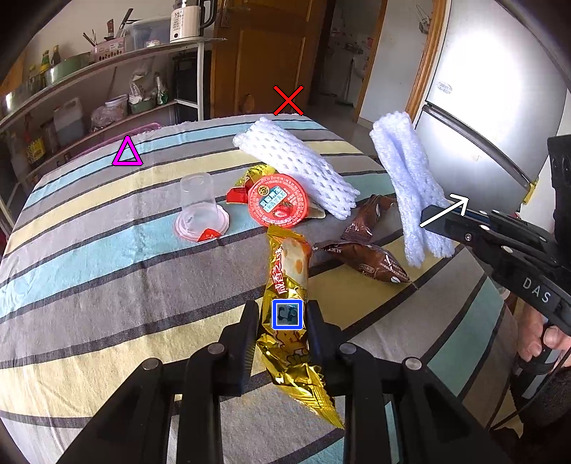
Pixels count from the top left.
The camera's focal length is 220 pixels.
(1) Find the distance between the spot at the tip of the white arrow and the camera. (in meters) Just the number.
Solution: 0.553
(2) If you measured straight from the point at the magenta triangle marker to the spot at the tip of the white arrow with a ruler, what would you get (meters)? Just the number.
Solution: 0.933
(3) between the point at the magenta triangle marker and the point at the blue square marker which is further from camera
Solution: point at the magenta triangle marker
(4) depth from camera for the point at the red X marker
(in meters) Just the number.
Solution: 1.243
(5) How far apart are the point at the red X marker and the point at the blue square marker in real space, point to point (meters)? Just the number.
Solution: 1.545
